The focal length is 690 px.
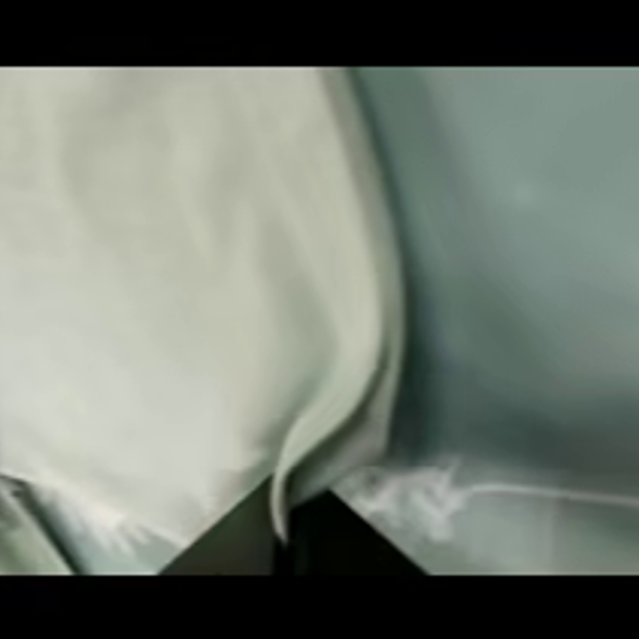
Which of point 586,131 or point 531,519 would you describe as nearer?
point 586,131

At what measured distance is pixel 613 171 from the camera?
0.349ft

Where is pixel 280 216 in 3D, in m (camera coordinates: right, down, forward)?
(-0.009, -0.022, 0.150)

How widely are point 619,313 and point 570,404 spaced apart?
2.2 centimetres

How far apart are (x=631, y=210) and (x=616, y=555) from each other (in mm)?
76

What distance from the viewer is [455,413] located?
150mm

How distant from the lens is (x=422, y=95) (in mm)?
118

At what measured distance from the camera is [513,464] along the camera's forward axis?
14.8cm

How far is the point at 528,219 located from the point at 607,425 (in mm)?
42

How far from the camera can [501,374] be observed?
137 millimetres

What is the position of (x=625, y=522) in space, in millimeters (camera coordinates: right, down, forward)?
(60, 40, 139)

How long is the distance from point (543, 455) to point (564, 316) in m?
0.034

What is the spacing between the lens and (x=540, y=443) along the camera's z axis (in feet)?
0.461

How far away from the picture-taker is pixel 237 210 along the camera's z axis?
0.156 metres

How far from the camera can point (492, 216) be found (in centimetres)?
12.1

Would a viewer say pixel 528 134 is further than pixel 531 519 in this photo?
No

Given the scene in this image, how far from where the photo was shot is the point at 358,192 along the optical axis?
134 millimetres

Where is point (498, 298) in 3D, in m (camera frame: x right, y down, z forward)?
(0.033, -0.004, 0.129)

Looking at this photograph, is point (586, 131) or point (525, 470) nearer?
point (586, 131)

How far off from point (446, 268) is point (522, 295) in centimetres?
1.5

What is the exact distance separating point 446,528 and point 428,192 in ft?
0.286
